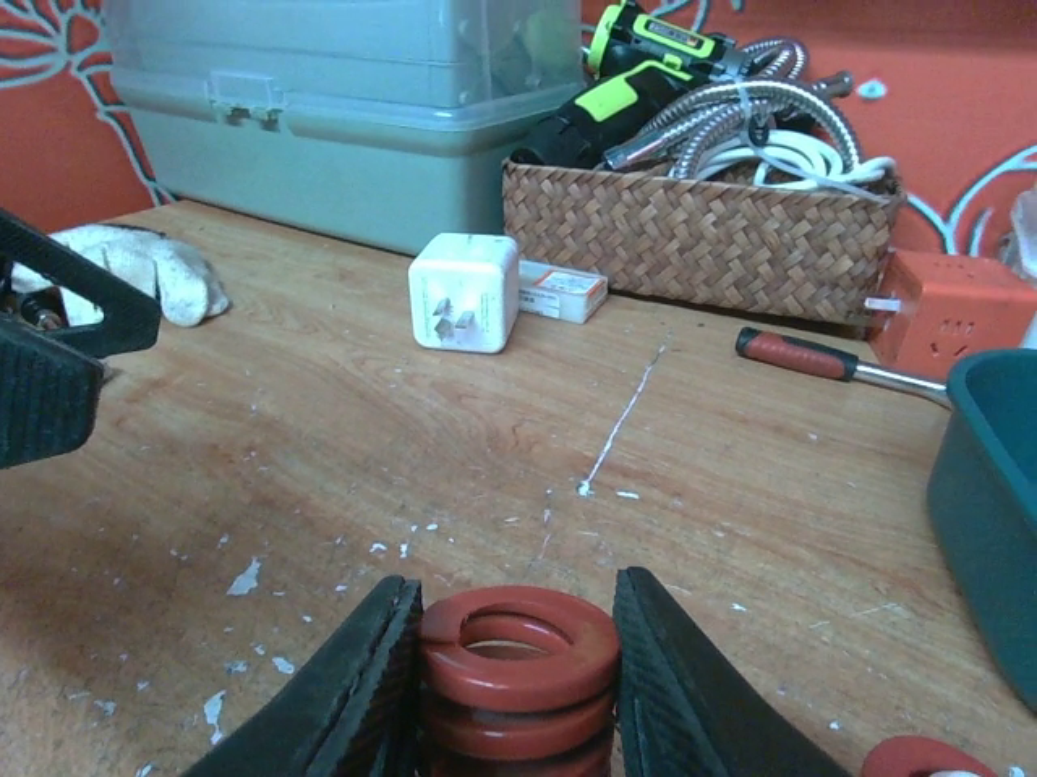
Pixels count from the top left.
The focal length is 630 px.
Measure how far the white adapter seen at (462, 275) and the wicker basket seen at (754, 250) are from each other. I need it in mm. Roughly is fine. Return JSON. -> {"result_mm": 187}
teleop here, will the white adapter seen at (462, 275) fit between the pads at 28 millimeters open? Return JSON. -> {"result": false}
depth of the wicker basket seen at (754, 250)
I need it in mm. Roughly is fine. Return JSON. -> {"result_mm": 398}
